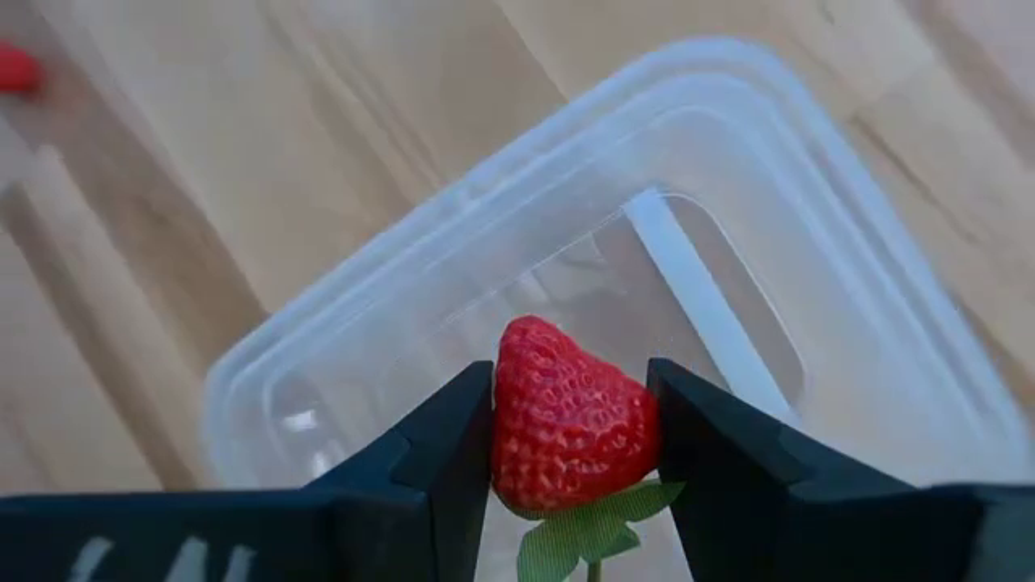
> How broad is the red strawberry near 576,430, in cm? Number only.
2.8
